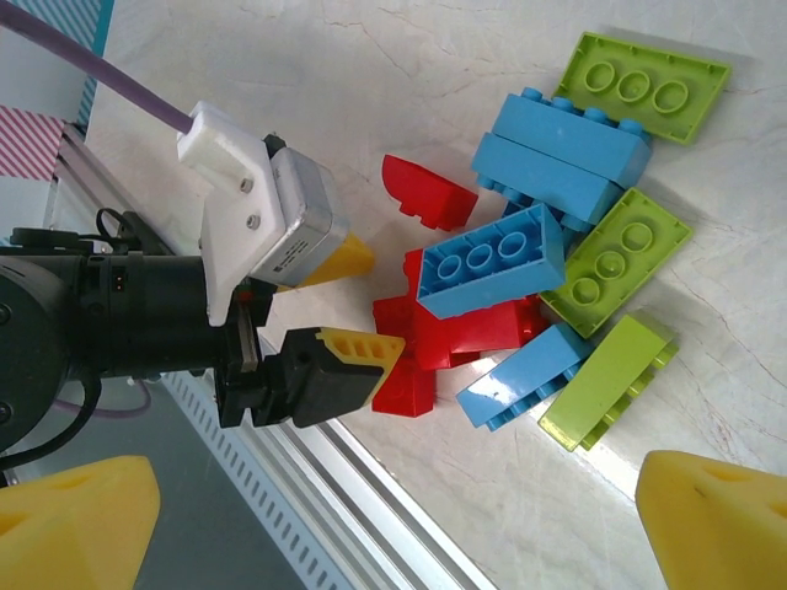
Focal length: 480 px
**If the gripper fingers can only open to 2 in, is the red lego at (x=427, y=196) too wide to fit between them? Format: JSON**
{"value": false}

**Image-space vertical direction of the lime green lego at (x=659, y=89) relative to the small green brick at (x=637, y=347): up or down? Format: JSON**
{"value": "up"}

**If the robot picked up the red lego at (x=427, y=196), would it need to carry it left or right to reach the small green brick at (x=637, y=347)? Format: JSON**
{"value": "right"}

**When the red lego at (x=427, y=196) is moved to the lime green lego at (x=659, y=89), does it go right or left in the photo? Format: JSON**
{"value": "right"}

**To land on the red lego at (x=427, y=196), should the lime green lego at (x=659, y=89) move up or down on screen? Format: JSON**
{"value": "down"}

